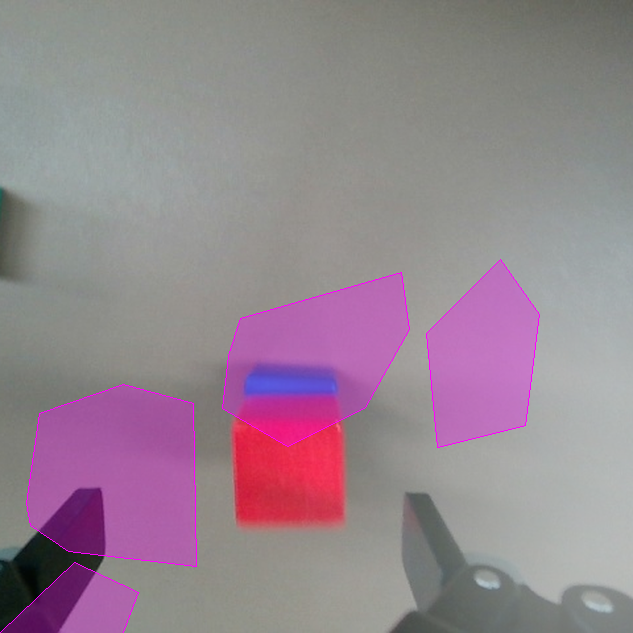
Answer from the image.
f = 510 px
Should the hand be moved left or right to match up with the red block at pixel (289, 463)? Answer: right
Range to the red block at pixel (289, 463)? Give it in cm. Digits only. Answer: 21.5
